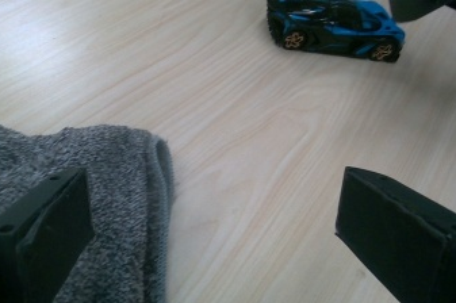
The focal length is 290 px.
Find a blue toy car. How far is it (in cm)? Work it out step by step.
Location: (344, 27)
Opposite edges: (269, 19), (403, 34)
Size in the image = sqrt((403 - 269)^2 + (34 - 19)^2) = 135 px
True size: about 12.9 cm
Distance from the camera = focal length * true size / size in the image = 290 * 12.9 / 135 = 27.7 cm
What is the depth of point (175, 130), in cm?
22.4
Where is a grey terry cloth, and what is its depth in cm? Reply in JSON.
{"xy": [112, 294], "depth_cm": 12.9}
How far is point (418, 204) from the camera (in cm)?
7.0
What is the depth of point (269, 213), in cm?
19.7
